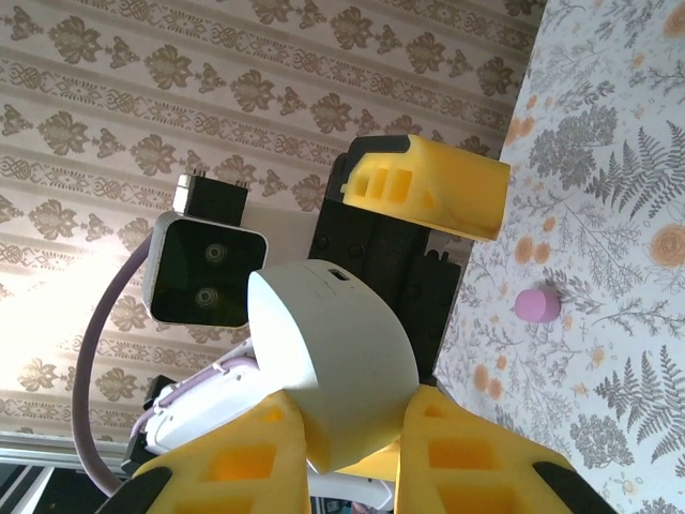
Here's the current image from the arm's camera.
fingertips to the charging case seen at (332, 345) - 1.9 centimeters.
